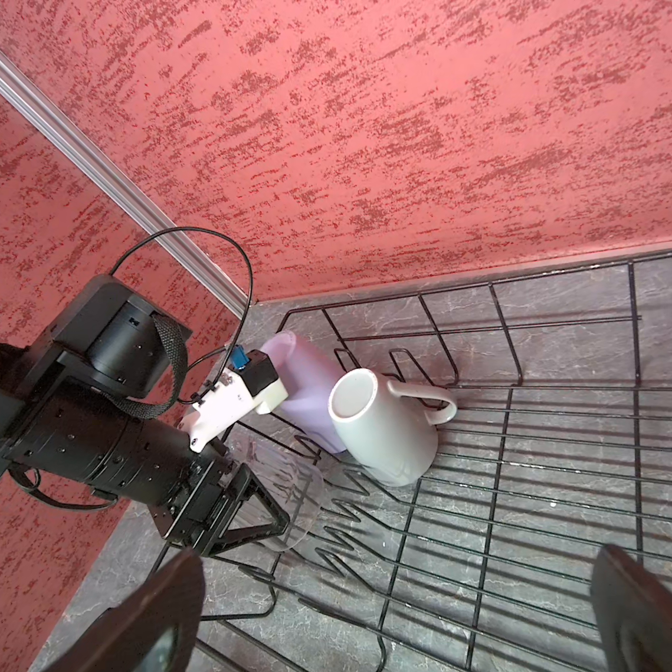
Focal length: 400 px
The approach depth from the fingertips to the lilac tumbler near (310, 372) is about 29.2 centimetres.
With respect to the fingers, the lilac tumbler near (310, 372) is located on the left.
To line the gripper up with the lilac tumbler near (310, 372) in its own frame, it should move 8.7 centimetres left and 11.7 centimetres down.
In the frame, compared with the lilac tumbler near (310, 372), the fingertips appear lower.
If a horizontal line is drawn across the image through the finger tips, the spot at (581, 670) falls below it.
